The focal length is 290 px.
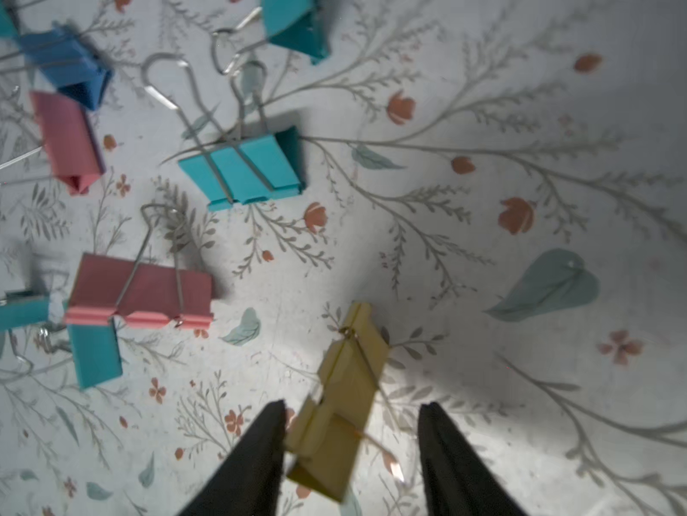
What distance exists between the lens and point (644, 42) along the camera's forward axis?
80 millimetres

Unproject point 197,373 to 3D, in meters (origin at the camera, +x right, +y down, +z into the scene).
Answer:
(-0.080, 0.059, 0.163)

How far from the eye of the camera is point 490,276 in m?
0.101

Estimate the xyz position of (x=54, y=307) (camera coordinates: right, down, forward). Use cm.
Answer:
(-20.4, 3.2, 21.3)

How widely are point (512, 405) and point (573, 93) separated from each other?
99mm

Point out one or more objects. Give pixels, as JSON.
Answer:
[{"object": "yellow clip", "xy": [357, 353]}]

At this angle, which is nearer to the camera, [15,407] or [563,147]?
[563,147]

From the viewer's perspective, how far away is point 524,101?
9.3 cm

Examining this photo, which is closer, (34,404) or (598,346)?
(598,346)

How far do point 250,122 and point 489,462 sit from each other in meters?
0.166

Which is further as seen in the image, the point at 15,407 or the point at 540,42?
the point at 15,407

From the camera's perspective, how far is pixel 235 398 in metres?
0.153

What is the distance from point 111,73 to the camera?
17.2cm

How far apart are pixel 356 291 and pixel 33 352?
0.882 ft

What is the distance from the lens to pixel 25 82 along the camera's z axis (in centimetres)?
20.8

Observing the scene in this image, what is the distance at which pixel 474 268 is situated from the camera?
103 millimetres

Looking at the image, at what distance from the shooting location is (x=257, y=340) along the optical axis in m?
0.145

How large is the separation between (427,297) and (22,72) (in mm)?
307
